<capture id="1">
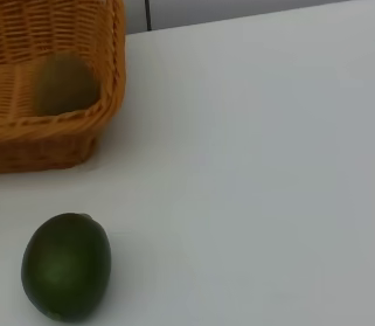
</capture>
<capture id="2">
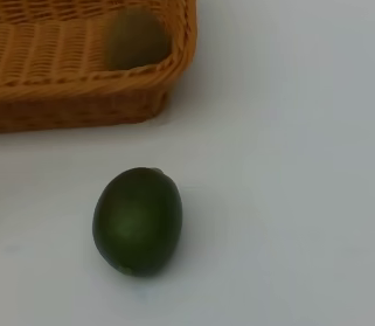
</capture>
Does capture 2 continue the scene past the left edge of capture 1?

yes

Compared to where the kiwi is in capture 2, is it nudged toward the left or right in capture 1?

left

